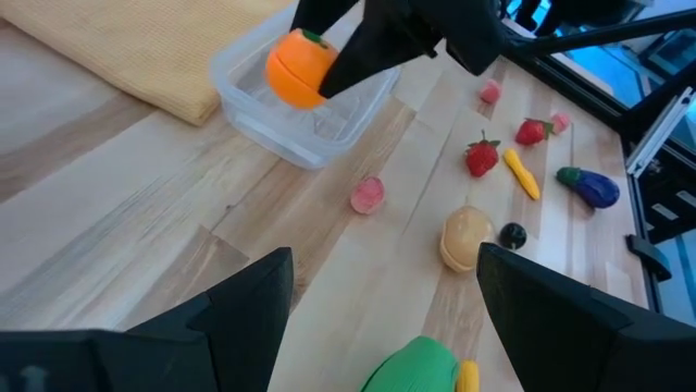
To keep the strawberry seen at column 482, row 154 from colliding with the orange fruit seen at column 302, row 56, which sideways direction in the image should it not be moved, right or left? left
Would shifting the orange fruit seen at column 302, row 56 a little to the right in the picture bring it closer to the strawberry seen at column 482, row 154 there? yes
